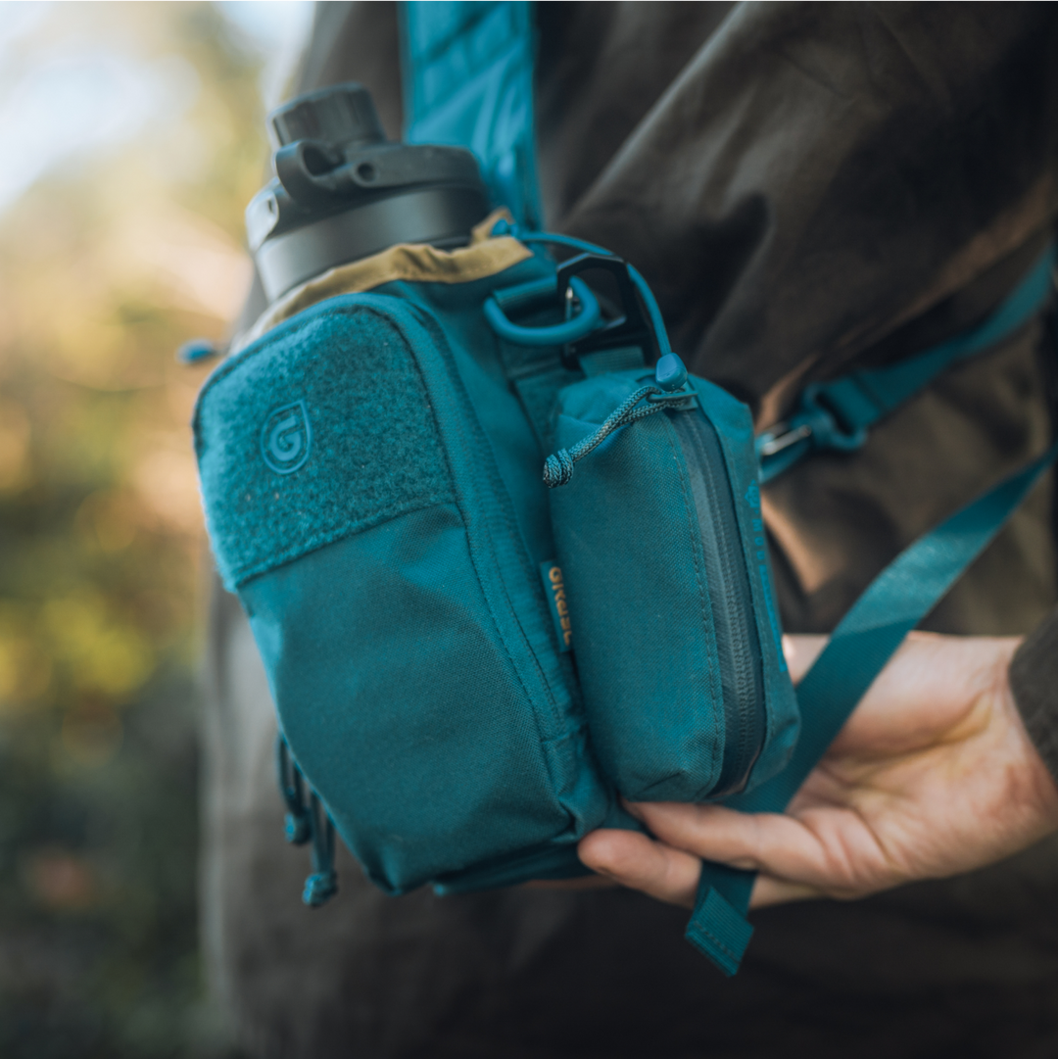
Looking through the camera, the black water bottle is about 14.6 in away.
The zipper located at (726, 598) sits 12.8 in from the camera.
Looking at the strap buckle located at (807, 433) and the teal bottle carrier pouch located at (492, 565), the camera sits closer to the teal bottle carrier pouch.
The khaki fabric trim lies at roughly 14.0 in from the camera.
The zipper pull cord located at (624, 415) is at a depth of 12.5 in.
